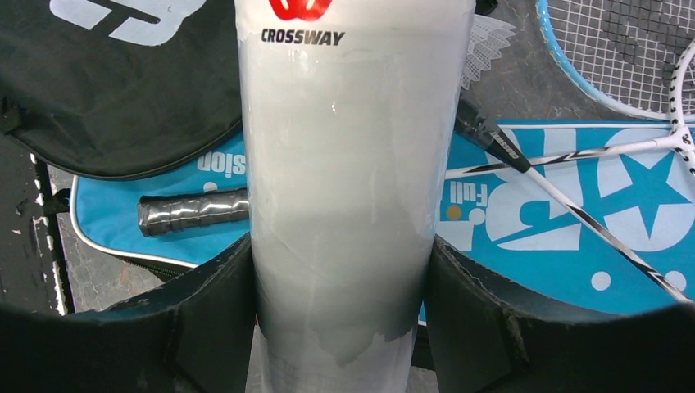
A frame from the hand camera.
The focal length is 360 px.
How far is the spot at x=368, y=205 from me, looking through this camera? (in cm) Roughly 9.1 cm from the viewpoint.
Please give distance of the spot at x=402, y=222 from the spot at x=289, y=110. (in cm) Somewhere around 4.2 cm.
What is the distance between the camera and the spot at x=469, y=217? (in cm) It's 27.8 cm away.
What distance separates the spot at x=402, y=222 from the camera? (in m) The spot at x=402, y=222 sits about 0.097 m away.
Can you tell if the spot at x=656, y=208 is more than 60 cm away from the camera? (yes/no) no
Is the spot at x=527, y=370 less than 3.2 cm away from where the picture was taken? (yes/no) no
